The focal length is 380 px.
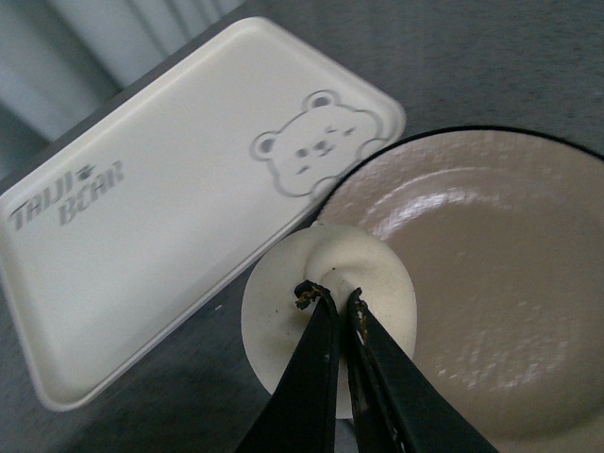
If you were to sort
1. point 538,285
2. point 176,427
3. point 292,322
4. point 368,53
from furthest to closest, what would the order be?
point 368,53 > point 176,427 > point 538,285 > point 292,322

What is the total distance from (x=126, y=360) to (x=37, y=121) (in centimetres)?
32.9

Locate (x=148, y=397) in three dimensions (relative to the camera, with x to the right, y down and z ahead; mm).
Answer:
(-113, 122, 275)

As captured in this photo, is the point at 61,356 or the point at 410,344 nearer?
the point at 410,344

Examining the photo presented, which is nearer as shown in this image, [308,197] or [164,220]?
[308,197]

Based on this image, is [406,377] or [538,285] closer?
[406,377]

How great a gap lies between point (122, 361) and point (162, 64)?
14.25 inches

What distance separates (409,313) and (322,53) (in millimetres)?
368

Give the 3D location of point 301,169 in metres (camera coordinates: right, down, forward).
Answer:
(0.000, -0.057, 0.345)

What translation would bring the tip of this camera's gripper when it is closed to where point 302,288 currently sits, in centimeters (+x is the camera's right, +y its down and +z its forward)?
(-0.9, -0.6, 0.4)

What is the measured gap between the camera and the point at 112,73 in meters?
0.465

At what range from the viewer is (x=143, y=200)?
0.372 meters

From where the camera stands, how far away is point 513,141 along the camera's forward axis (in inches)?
9.79

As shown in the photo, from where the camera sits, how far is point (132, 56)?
0.452 m

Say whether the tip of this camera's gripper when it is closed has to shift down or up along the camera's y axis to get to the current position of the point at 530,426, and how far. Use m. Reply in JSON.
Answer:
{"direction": "down", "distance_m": 0.081}

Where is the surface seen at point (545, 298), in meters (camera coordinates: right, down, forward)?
(0.148, 0.040, 0.226)

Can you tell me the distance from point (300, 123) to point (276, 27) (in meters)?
0.153

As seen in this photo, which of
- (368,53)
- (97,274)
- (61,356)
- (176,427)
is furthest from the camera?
(368,53)

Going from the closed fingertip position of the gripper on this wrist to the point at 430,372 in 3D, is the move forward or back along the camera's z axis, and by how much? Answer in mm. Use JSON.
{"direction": "forward", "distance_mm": 122}

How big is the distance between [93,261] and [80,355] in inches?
3.40

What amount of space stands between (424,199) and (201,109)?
0.912 feet

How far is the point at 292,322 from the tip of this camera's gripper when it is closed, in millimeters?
13

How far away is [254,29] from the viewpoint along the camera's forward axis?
465mm

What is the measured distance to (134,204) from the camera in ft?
1.222

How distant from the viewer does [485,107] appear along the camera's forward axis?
12.71 inches

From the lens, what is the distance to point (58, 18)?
1.336 feet

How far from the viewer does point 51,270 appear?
0.356 metres
